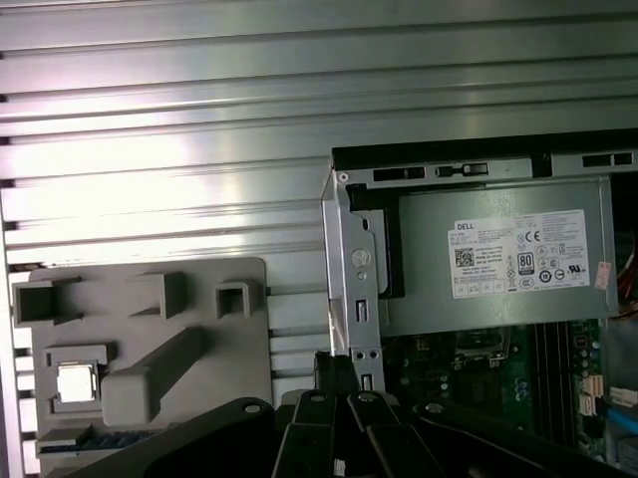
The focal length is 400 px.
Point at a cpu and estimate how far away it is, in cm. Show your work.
Location: (79, 382)
Opposite edges: (76, 363), (76, 402)
Size in pixels = 402 - 363 = 39 px
Physical size: about 3.5 cm
Depth = focal length * physical size / size in pixels = 400 * 3.5 / 39 = 35.9 cm
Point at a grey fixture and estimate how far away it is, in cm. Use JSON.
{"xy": [189, 298], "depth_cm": 36.7}
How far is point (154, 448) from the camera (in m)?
0.084
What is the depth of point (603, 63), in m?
0.369
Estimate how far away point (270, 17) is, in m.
0.366
